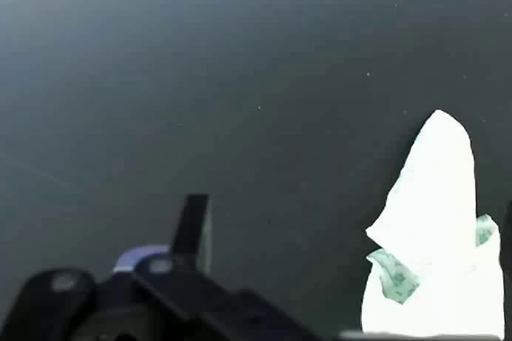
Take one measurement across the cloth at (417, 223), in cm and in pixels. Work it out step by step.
True size ≈ 12.6 cm
Edges: (374, 222), (496, 225)
Apparent size = √((496 − 374)² + (225 − 222)²) = 122 px
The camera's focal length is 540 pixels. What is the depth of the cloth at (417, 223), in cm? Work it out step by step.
Depth = focal length × true size / apparent size = 540 × 12.6 / 122 = 55.8 cm
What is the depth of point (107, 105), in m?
0.603
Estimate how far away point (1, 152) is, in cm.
63.4
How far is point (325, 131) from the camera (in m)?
0.605
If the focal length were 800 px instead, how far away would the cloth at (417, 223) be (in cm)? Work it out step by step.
Depth = focal length × true size / apparent size = 800 × 12.6 / 122 = 82.6 cm
